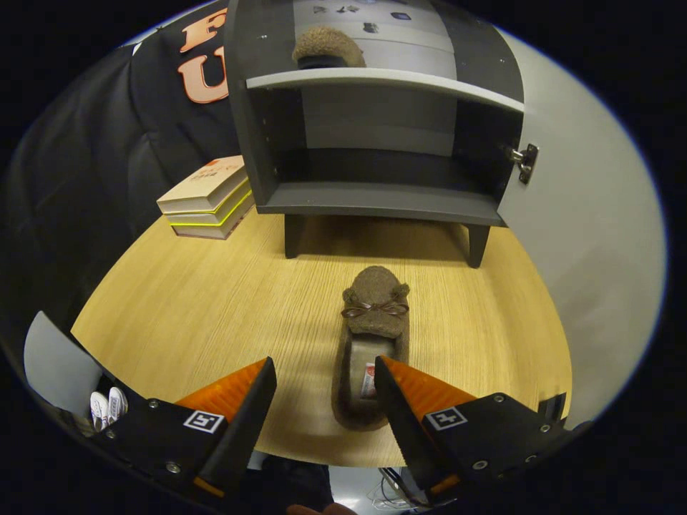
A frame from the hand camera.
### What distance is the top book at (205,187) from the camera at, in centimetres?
Around 36.8 cm

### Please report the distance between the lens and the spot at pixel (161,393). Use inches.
Around 7.3 in

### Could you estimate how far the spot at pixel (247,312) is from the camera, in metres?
Around 0.289 m

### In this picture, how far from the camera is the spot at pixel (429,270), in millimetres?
Around 338 mm

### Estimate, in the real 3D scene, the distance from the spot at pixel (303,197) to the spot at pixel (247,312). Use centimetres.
Around 19.3 cm

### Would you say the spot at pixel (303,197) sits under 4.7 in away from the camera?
No

